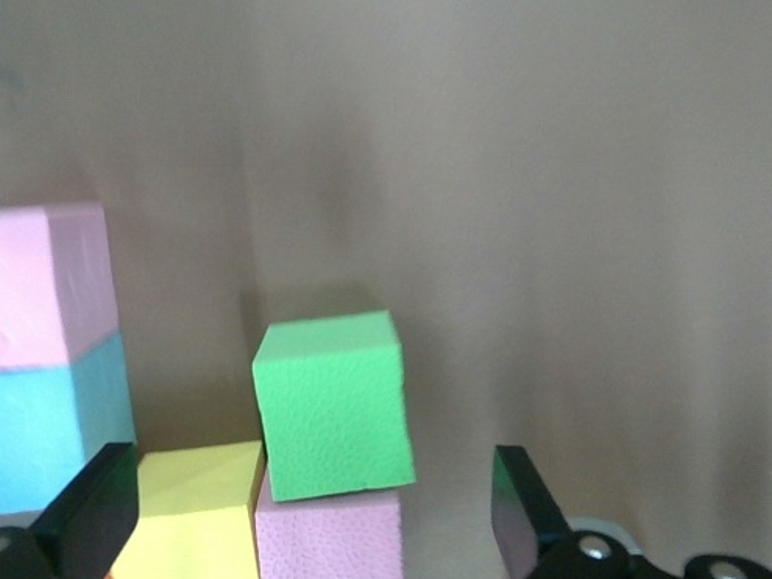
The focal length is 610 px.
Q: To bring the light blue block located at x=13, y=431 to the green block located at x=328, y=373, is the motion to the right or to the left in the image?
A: right
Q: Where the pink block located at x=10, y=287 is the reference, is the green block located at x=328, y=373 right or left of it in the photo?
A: right
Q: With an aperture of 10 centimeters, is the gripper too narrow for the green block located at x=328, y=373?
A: no
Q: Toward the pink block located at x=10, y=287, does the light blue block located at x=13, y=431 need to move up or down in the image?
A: up
